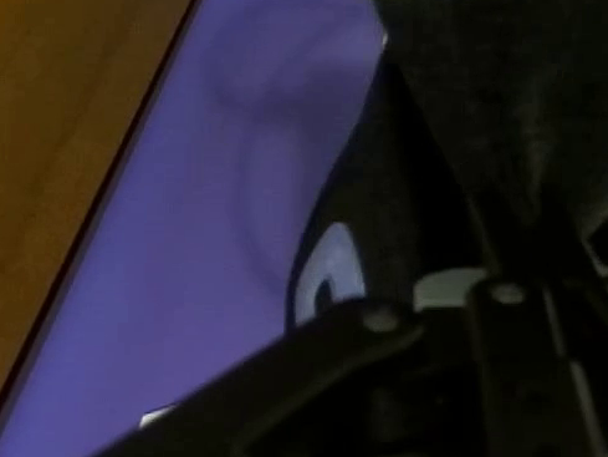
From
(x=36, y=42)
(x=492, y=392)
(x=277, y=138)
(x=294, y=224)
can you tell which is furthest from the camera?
(x=36, y=42)

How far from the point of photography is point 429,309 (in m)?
0.135

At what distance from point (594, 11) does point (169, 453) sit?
0.095 meters

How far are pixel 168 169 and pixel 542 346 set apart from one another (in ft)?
2.380

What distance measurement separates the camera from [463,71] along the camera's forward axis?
152 millimetres

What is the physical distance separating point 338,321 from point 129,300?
0.588 metres

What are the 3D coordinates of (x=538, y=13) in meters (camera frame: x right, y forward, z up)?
(0.038, 0.145, 0.035)

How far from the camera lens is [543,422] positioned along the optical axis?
94 mm

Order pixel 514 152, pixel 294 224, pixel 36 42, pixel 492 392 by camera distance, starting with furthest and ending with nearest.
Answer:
1. pixel 36 42
2. pixel 294 224
3. pixel 514 152
4. pixel 492 392

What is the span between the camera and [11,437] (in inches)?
25.99

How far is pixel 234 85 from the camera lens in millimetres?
869

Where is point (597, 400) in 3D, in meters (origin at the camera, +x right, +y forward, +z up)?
(0.040, 0.125, -0.023)

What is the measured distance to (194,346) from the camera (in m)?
0.604

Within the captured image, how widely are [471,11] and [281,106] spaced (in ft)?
2.077

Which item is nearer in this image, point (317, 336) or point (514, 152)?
point (317, 336)

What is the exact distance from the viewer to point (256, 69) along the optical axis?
86.6cm

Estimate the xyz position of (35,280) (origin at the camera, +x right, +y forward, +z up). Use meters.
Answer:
(-0.213, 0.743, -0.040)

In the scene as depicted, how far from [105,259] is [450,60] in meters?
0.646

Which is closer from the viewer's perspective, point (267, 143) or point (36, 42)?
point (267, 143)

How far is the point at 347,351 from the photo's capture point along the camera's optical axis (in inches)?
4.53

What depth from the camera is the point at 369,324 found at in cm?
12.0

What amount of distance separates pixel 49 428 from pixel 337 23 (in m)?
0.428
